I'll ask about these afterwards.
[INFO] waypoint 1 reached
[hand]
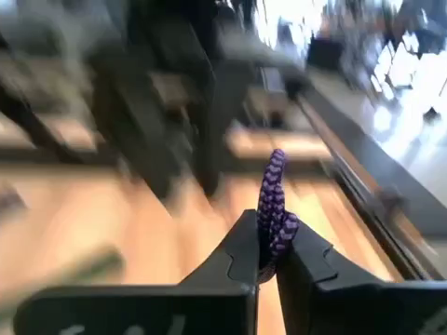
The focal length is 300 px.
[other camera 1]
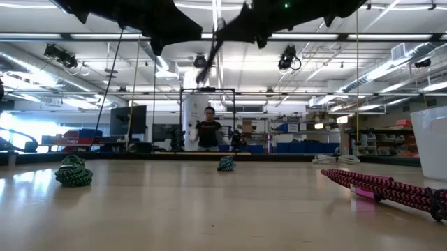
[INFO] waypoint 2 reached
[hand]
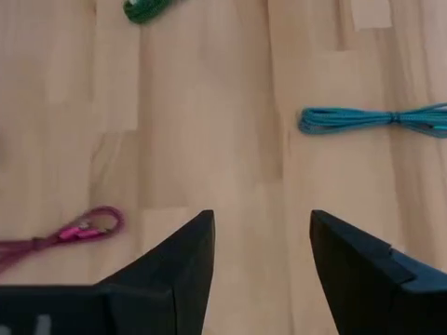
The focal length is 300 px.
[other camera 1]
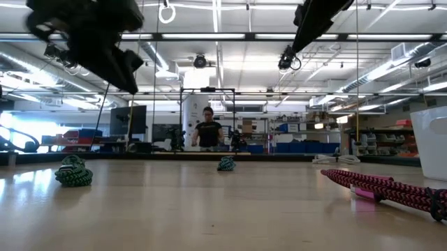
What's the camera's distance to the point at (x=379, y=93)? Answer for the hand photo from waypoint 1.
Along the camera's viewing axis, the point at (x=379, y=93) is 4.36 m out.
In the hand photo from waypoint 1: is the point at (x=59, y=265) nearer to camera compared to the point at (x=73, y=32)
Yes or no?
no
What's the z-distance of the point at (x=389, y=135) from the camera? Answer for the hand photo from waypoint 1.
The camera is separated from the point at (x=389, y=135) by 3.13 m.
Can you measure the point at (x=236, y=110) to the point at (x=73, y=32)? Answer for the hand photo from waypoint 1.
The 3D distance between the point at (x=236, y=110) and the point at (x=73, y=32) comes to 0.09 m.
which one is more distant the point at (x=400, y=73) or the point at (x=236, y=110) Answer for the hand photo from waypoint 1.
As for the point at (x=400, y=73) and the point at (x=236, y=110), the farther away is the point at (x=400, y=73).
